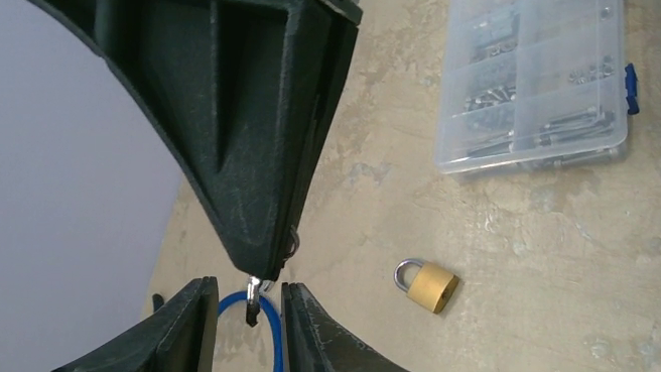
[request] To pick up the small brass padlock seen at x=429, y=291, how wide is it across, in centimetres? Return JSON.
[reply] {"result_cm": 3.6}
